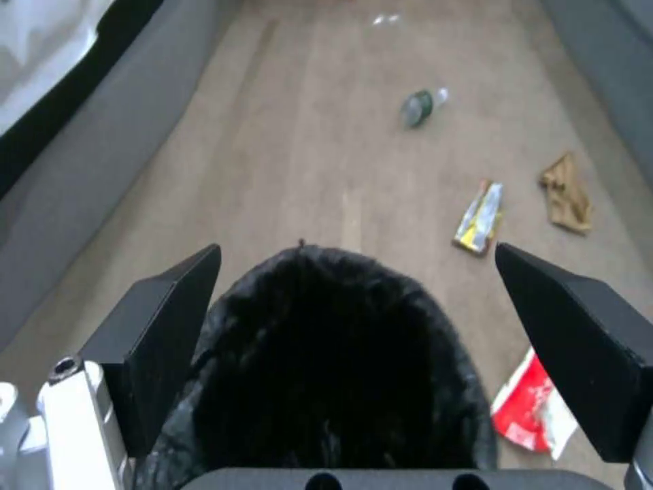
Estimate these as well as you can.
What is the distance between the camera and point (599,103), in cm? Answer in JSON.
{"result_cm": 102}
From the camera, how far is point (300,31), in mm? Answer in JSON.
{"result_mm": 1207}
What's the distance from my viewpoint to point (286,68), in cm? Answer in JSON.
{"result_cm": 107}
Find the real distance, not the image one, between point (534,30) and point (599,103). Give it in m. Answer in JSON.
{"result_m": 0.41}
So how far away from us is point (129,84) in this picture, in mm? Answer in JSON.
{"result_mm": 704}
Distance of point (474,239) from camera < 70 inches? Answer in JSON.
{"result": true}
